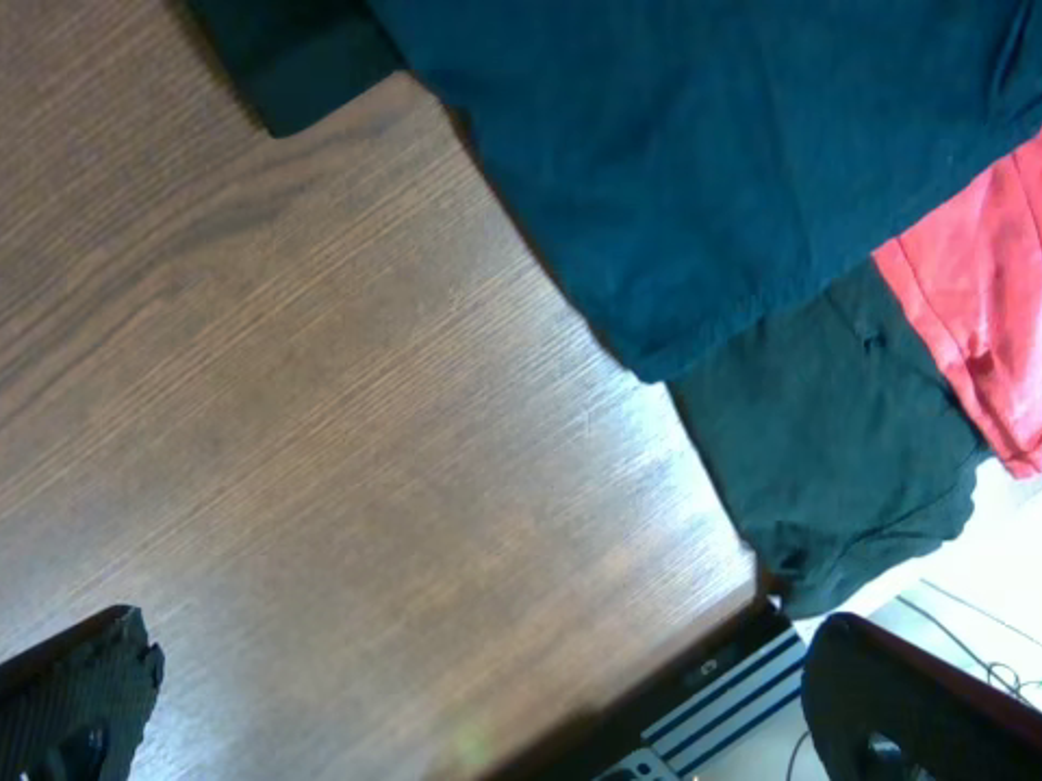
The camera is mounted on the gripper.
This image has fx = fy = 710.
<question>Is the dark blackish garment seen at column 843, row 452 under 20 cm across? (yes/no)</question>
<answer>Yes.</answer>
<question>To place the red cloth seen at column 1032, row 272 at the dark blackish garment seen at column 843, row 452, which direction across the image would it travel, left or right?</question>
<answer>Left.</answer>
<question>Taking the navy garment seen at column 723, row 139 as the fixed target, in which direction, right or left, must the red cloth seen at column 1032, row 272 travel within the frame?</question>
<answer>Left.</answer>
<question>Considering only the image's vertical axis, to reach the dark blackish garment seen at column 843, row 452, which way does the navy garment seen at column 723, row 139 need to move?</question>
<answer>Down.</answer>
